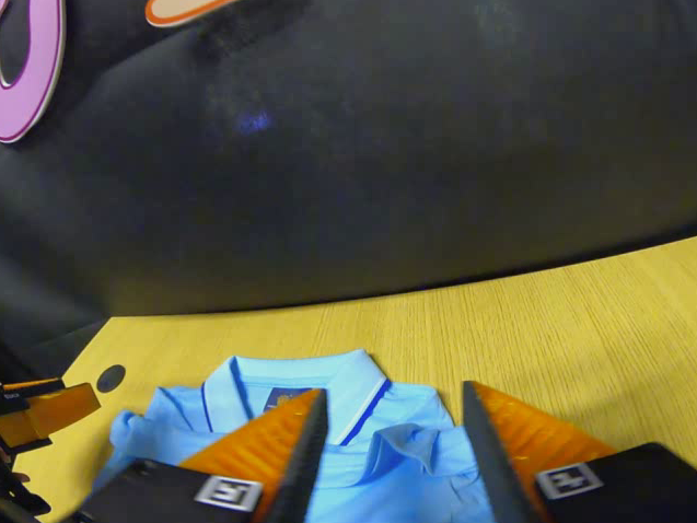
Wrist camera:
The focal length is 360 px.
Q1. Estimate the distance from the camera to the point at (x=648, y=260). Use millimetres. Answer in JSON.
A1. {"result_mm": 249}

Q2. Is the point at (x=235, y=103) nearer to the camera than the point at (x=619, y=420), or the other way round? Answer in JSON.
A2. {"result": "point at (x=619, y=420)"}

Q3. Tell me the distance from the camera to the point at (x=374, y=481). Use millimetres. Answer in JSON.
A3. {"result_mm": 188}

Q4. When you look at this photo, can you tell me which of the two, the point at (x=674, y=312) or the point at (x=576, y=18), is positioned farther away from the camera that took it? Answer in JSON.
A4. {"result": "point at (x=674, y=312)"}

Q5. How far is the point at (x=427, y=450) from where the picture was taken? Use millimetres. Answer in JSON.
A5. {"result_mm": 181}

Q6. Please estimate how far the point at (x=674, y=312) lies from the point at (x=427, y=450). Use millimetres. Answer in JSON.
A6. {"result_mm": 232}

